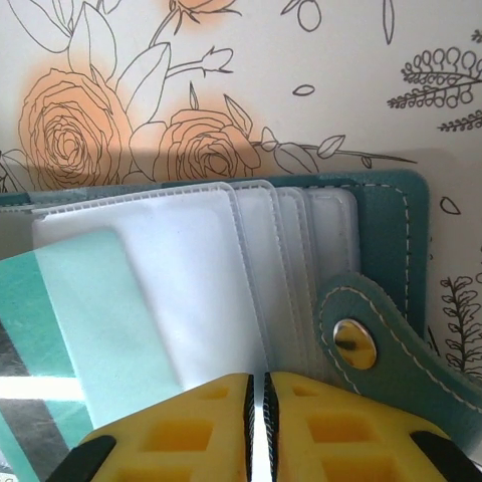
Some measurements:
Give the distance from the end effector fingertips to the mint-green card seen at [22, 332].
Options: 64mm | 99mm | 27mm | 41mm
64mm
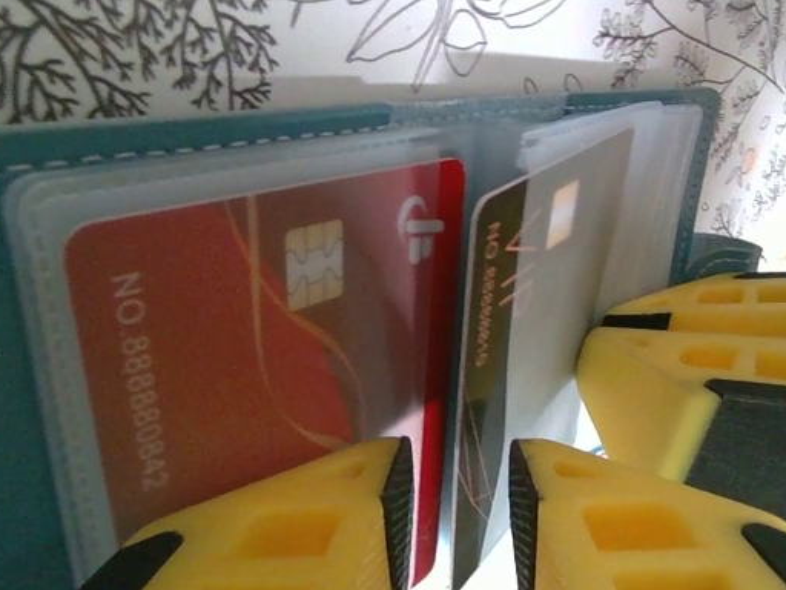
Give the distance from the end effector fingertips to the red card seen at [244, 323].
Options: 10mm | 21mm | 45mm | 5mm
45mm
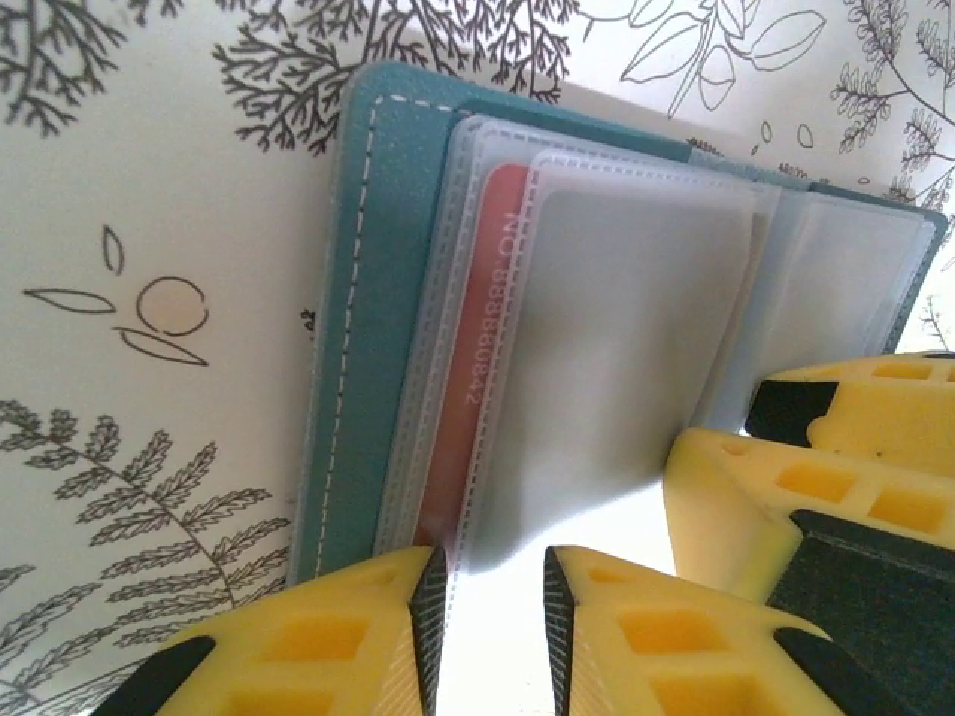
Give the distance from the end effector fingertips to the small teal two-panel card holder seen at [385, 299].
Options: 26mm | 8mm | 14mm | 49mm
49mm
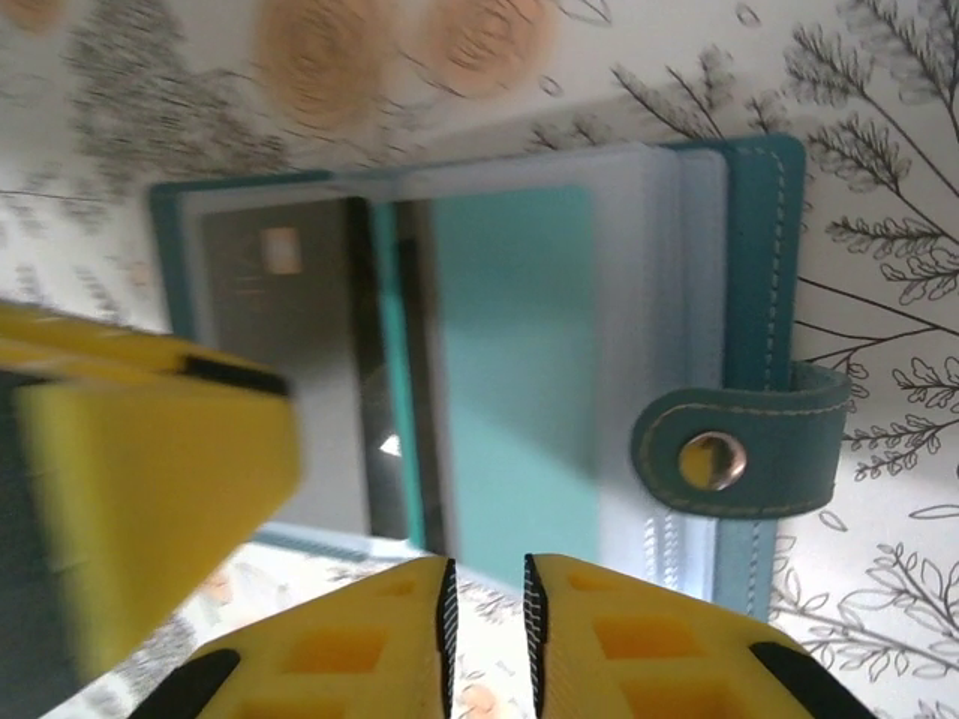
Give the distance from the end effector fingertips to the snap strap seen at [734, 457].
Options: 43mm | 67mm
43mm
